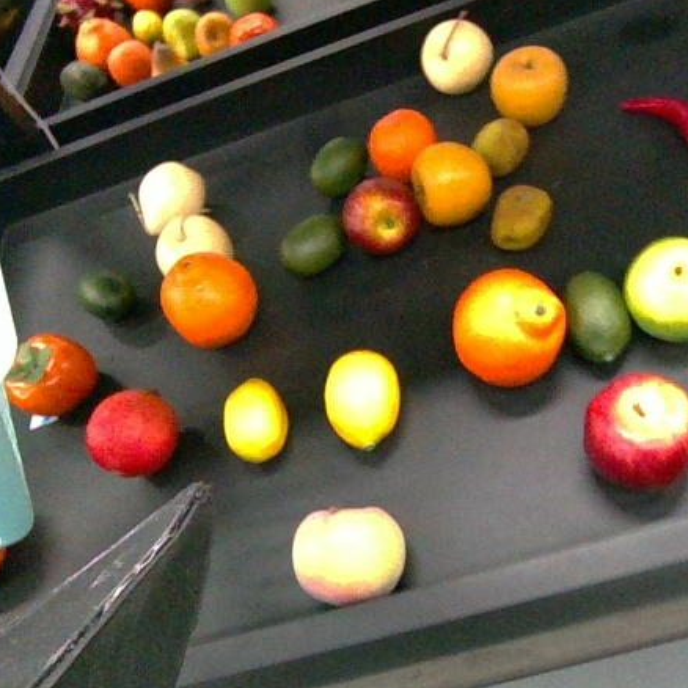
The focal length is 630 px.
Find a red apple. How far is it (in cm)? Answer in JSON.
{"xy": [640, 426], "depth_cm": 42.8}
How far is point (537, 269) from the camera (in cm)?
61.0
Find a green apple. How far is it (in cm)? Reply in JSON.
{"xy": [679, 288], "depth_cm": 49.0}
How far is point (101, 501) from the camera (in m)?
0.600
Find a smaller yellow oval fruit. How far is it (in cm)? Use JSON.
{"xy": [255, 420], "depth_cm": 55.4}
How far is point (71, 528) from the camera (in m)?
0.594
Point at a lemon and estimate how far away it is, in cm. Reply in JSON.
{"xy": [363, 398], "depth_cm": 52.5}
